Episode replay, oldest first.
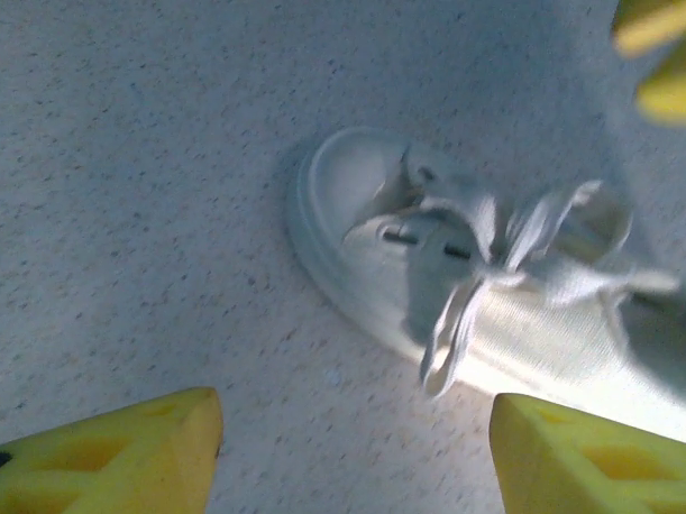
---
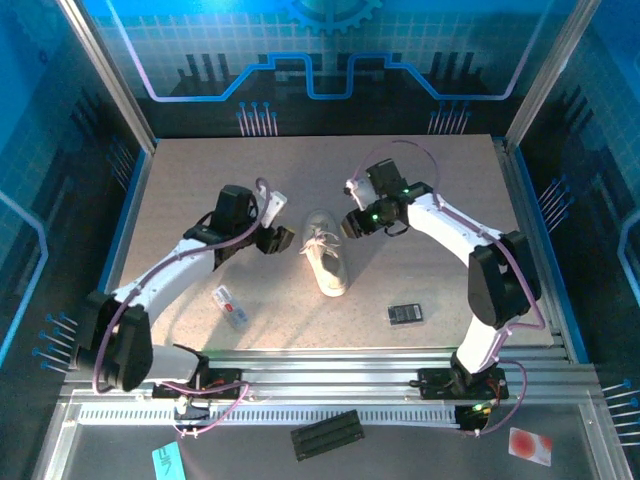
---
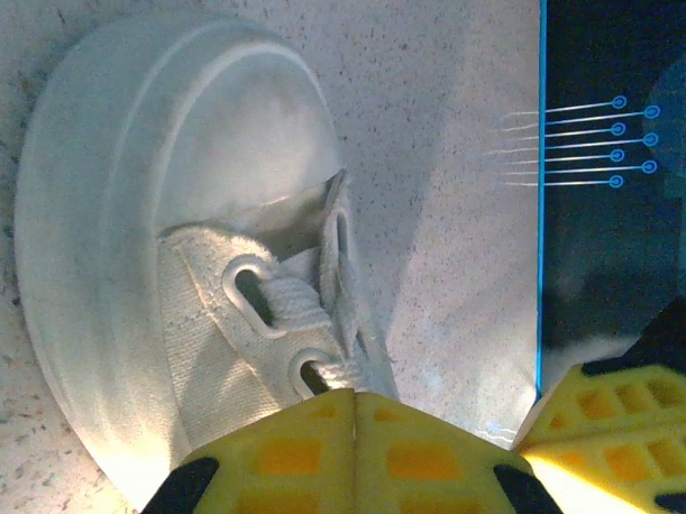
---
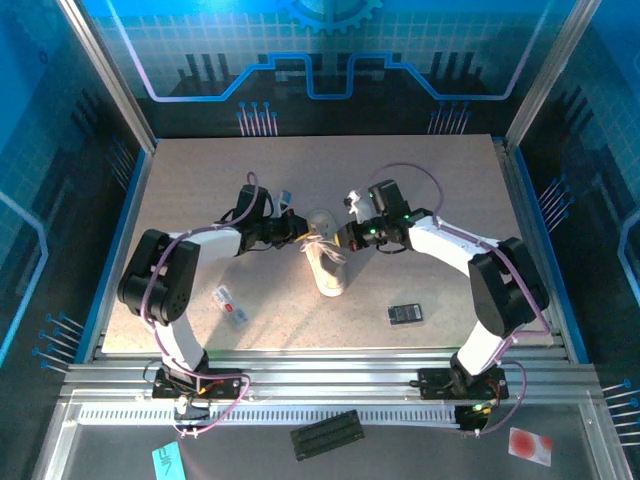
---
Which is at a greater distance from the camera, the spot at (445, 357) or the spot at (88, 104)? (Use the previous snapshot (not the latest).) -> Between the spot at (445, 357) and the spot at (88, 104), the object deeper in the scene is the spot at (445, 357).
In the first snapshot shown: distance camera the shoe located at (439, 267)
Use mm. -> The distance from the camera to the shoe located at (439, 267) is 196 mm.
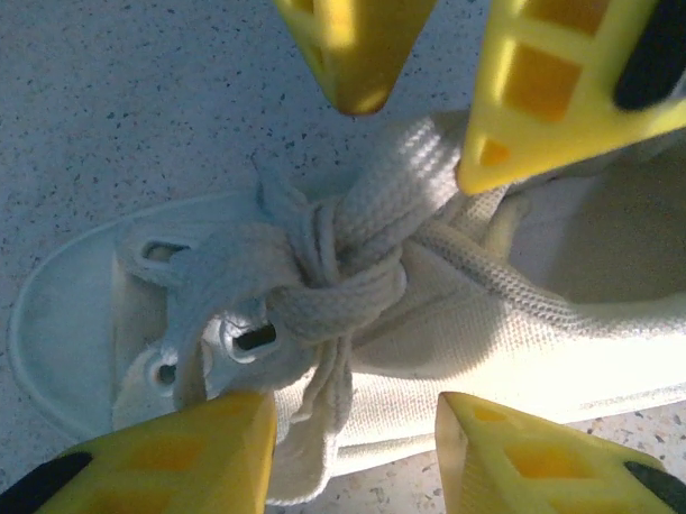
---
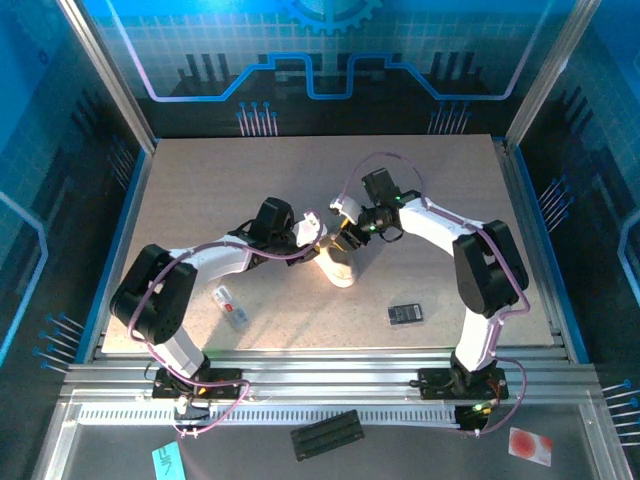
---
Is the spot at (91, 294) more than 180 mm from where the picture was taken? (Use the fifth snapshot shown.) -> No.
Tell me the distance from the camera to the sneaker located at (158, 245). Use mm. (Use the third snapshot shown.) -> Relative to the camera, the sneaker located at (158, 245) sits at a depth of 97 mm.
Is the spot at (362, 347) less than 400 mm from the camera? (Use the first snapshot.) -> Yes.
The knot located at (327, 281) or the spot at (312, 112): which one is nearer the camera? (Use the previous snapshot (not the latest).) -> Comparing the knot located at (327, 281) with the spot at (312, 112), the nearer to the camera is the knot located at (327, 281).
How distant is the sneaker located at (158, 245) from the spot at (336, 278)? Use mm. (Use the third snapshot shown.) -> The distance separating the spot at (336, 278) and the sneaker located at (158, 245) is roughly 52 mm.
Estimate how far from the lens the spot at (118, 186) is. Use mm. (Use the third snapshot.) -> The distance from the camera to the spot at (118, 186) comes out to 95 mm.
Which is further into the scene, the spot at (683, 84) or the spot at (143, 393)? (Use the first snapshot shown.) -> Of the spot at (683, 84) and the spot at (143, 393), the more distant from the viewpoint is the spot at (143, 393).
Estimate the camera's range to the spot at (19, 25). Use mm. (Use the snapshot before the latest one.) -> The depth of the spot at (19, 25) is 275 mm.
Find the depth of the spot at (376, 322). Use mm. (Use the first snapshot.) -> The distance from the camera to the spot at (376, 322) is 218 mm.
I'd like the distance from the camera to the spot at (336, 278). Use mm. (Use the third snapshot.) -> The distance between the lens and the spot at (336, 278) is 130 mm.
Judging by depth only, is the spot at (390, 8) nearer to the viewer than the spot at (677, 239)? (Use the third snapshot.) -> Yes.
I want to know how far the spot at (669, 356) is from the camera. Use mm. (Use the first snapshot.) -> The camera sees the spot at (669, 356) at a depth of 168 mm.
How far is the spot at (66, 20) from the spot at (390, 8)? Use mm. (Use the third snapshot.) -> The direct distance between the spot at (66, 20) and the spot at (390, 8) works out to 191 mm.
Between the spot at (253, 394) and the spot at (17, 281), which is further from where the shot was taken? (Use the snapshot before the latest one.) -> Comparing how far the spot at (17, 281) and the spot at (253, 394) are from the camera, the farther is the spot at (17, 281).
